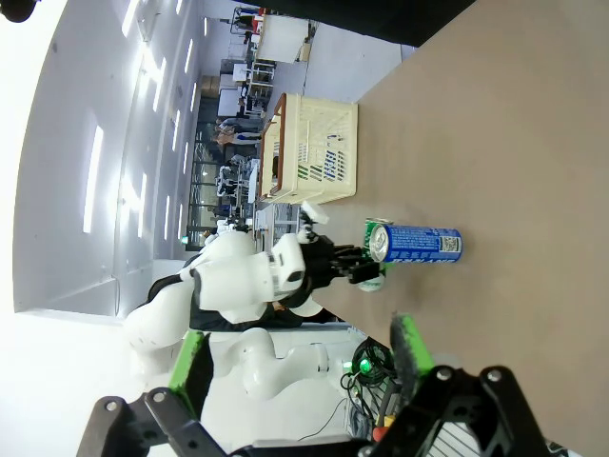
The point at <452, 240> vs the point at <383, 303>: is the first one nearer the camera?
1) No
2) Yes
2) Yes
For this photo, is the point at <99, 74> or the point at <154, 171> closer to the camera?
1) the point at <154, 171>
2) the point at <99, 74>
2) the point at <99, 74>
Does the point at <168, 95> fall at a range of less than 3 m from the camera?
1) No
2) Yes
1) No
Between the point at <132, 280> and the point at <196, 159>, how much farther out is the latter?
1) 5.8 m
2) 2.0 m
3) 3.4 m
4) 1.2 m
4) 1.2 m
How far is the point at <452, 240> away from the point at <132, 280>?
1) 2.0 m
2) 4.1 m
2) 4.1 m
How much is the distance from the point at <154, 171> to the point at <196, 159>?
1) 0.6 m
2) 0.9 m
2) 0.9 m
